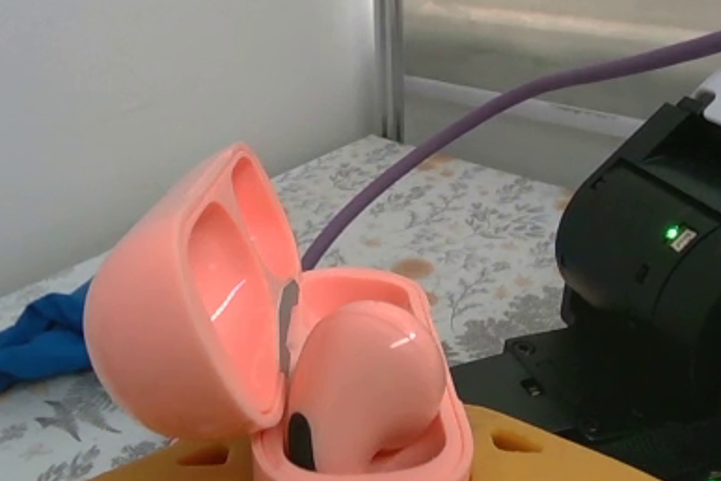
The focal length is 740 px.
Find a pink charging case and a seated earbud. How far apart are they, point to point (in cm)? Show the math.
Pink charging case: pixel (190, 297), depth: about 6.2 cm
Seated earbud: pixel (369, 375), depth: about 6.9 cm
Offset in the image plane: about 1.7 cm
Depth offset = 6.9 - 6.2 = 0.7 cm
Distance = sqrt(offset in the image plane^2 + depth offset^2) = sqrt(1.7^2 + 0.7^2) = 1.8 cm
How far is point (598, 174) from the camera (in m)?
0.24
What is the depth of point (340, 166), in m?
0.97
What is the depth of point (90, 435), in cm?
52.8
